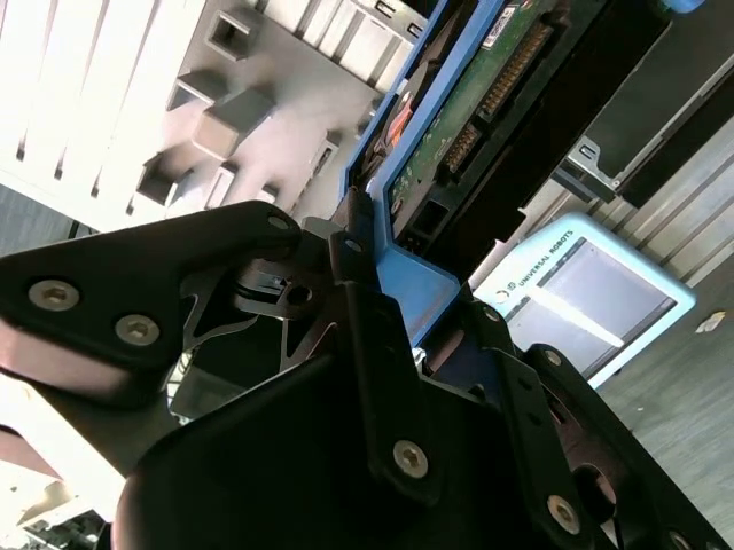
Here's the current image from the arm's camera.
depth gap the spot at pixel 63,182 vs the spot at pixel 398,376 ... 41cm
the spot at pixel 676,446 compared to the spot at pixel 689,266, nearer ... the spot at pixel 689,266
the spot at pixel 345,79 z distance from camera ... 43cm
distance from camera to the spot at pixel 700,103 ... 28cm
